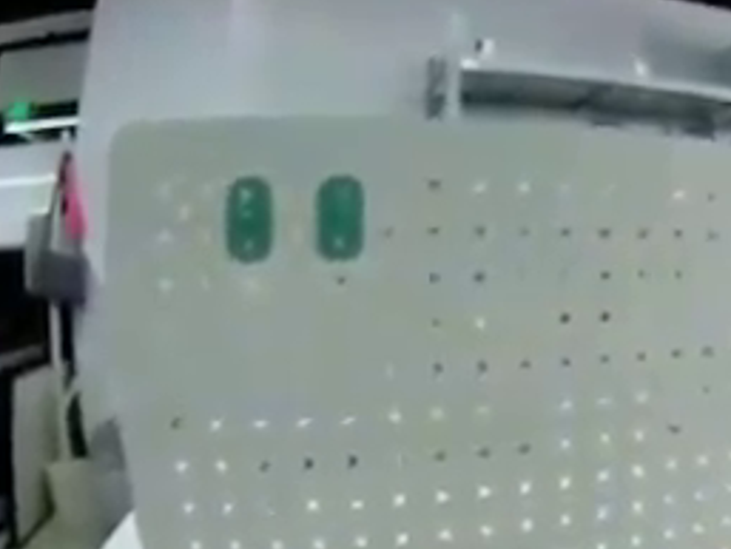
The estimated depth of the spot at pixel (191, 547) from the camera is 33.6 centimeters.
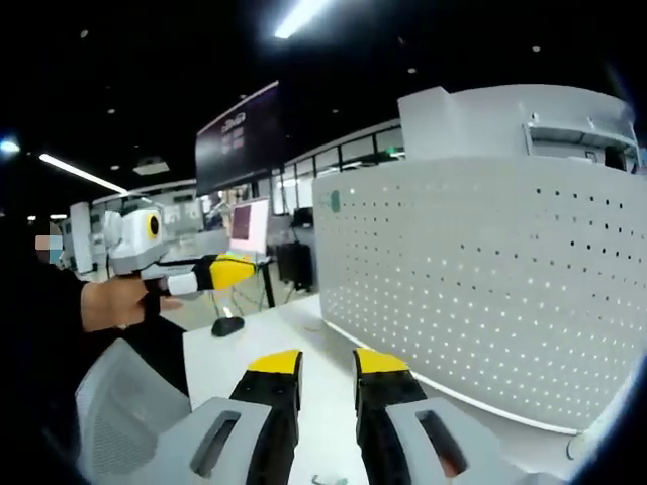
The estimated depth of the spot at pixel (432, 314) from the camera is 28.8 centimeters.
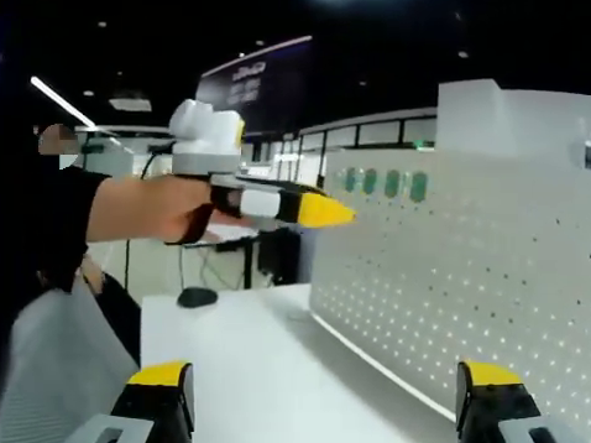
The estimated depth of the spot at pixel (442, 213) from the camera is 31.3 centimeters.
